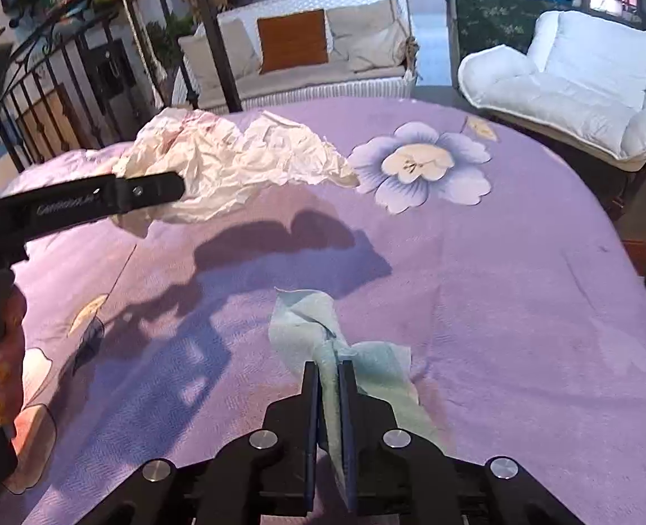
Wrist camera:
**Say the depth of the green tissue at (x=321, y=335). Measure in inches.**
About 5.5 in

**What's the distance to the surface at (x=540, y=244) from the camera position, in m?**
About 0.205 m

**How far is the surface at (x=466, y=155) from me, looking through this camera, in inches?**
About 11.6 in

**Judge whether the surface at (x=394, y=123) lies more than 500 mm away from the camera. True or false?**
False

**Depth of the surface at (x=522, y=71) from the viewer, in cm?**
About 103.2 cm

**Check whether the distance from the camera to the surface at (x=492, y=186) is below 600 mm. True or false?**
True

